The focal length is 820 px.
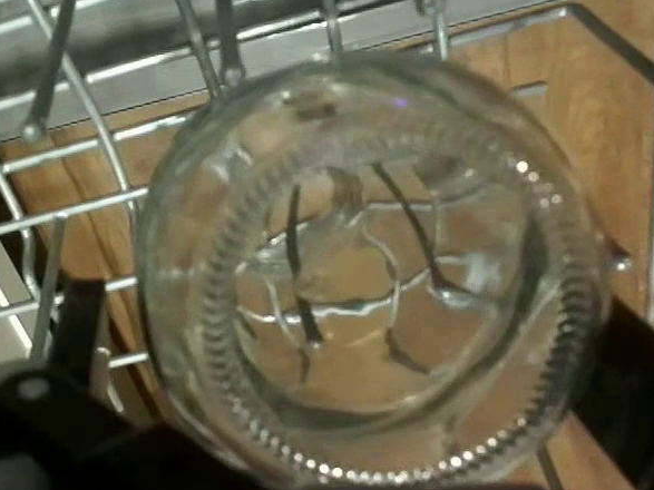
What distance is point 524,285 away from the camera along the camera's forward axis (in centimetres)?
14.3

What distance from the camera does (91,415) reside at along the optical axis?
0.105 meters

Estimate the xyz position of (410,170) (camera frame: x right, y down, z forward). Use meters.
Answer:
(0.013, -0.012, 0.138)

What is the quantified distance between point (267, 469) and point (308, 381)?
1.6 cm

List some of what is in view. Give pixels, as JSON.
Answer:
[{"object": "glass jar", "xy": [369, 268]}]

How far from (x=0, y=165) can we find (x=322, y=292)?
0.567ft

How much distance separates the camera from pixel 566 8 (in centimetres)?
26.9

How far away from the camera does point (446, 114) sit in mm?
133

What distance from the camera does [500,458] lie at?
0.469 feet

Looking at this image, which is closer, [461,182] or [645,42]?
[461,182]

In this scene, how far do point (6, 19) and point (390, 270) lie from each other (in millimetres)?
160

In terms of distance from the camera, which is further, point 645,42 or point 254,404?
point 645,42

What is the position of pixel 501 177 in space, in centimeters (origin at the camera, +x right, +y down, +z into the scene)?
(2.7, -1.1, 13.5)

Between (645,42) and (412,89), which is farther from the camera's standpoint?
(645,42)

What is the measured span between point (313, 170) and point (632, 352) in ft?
0.194

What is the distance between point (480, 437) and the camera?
0.473 ft

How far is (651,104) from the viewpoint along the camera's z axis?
96.6 centimetres

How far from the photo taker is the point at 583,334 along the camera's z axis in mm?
142
